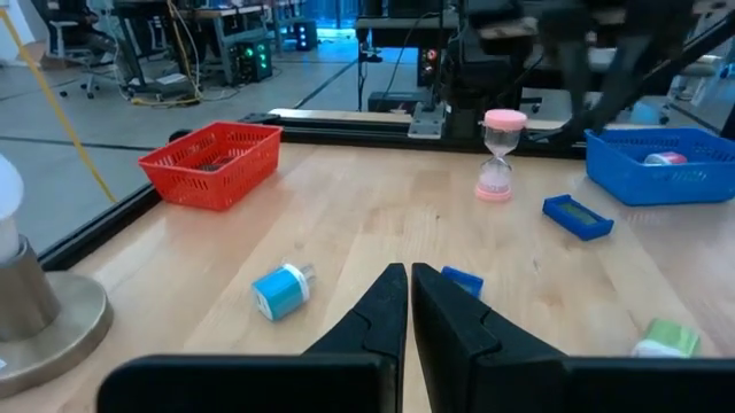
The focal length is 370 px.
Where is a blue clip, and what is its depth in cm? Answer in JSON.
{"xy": [572, 216], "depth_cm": 37.8}
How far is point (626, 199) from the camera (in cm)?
41.6
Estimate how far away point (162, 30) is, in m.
3.694
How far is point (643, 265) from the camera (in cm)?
33.4
